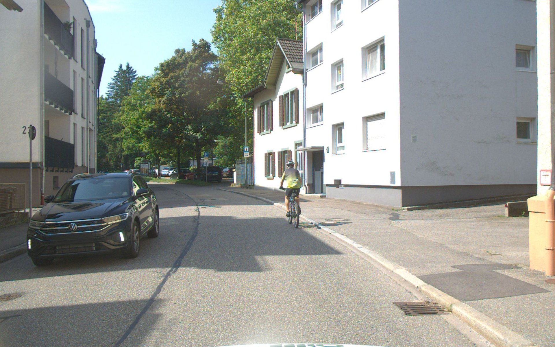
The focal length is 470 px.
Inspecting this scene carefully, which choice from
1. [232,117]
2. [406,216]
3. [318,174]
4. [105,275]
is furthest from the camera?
[232,117]

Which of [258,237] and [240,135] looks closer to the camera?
[258,237]

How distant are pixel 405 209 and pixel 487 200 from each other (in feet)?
12.0

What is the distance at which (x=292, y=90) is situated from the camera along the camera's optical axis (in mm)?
27553

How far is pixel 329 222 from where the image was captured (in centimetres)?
1361

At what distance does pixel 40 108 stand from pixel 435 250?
17.6m

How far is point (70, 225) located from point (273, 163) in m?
22.7

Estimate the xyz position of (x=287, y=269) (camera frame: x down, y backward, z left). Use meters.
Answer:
(1.47, -7.26, -0.09)

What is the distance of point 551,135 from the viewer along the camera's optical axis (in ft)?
20.8

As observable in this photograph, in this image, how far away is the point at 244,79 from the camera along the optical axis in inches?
1745

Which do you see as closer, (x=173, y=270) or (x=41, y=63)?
(x=173, y=270)

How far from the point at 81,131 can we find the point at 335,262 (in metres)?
23.6

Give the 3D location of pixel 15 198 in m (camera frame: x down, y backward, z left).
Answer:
(0.80, -14.03, 8.02)

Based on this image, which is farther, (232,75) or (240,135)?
(240,135)

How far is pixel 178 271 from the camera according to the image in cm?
718

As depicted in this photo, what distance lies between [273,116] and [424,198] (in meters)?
15.2

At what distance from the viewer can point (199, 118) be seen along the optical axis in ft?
145

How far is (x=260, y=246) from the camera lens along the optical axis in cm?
949

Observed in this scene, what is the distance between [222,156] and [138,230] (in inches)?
2298

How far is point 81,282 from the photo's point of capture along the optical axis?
6.82 metres

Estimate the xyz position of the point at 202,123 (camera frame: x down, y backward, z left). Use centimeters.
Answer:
(-424, -4388, 749)

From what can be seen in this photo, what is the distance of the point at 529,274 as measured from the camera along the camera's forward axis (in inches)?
245

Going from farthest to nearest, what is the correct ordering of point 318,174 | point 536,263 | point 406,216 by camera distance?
point 318,174, point 406,216, point 536,263
